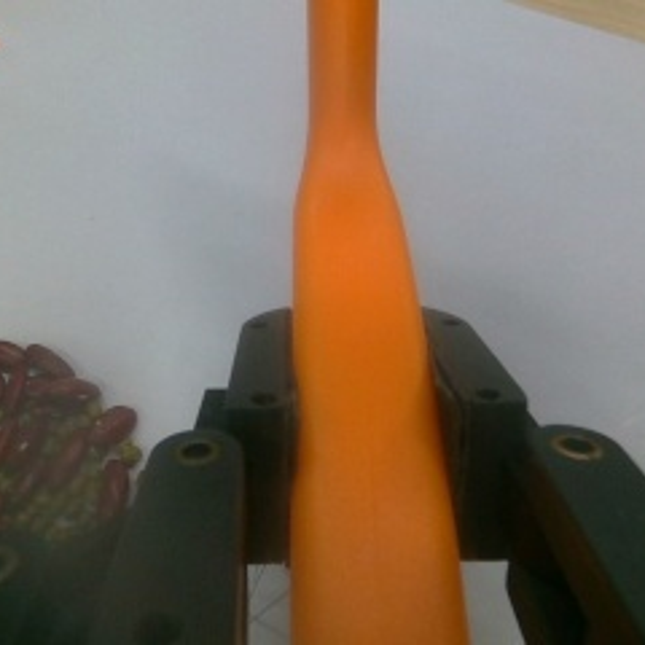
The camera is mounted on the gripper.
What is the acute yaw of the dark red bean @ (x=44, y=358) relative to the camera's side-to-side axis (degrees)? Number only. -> 34
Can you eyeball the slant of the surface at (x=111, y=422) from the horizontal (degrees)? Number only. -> 0
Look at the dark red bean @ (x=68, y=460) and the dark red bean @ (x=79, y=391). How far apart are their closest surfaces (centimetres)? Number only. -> 1.0
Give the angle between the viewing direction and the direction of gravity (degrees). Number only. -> 35
